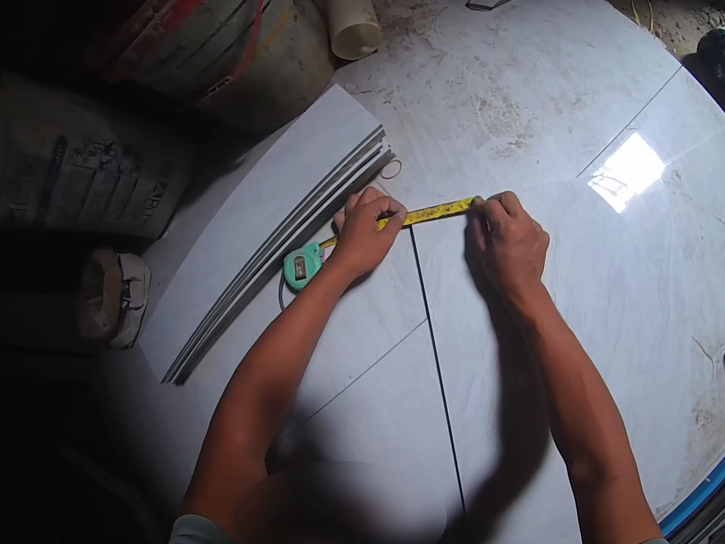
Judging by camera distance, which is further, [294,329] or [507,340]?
[507,340]

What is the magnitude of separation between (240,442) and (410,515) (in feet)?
1.188

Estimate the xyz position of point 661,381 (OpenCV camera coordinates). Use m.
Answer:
(0.435, 0.165, 0.314)

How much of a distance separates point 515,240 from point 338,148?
0.792 feet

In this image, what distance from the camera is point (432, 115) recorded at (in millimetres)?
459

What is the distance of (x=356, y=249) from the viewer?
410 mm

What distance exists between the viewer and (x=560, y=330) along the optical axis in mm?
321

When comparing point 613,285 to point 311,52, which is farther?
point 311,52

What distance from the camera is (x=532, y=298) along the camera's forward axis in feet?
1.146

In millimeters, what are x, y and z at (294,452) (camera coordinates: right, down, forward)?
(-136, 330, 534)

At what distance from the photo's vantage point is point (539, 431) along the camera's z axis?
0.386m

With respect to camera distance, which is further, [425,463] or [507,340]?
[425,463]

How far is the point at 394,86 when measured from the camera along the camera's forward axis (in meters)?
0.481

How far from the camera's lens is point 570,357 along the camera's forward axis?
293 millimetres

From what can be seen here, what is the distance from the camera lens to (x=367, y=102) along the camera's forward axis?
498 millimetres

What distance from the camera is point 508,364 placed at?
0.401 meters

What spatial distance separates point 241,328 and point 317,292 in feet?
0.955

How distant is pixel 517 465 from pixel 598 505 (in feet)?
0.733

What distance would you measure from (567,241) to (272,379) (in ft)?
1.325

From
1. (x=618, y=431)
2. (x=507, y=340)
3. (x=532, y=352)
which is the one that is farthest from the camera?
(x=507, y=340)

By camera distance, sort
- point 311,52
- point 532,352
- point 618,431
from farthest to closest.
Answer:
point 311,52 → point 532,352 → point 618,431

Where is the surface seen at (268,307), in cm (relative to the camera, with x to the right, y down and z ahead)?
(-17.3, 6.3, 58.3)

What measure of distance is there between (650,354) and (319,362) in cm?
51.9
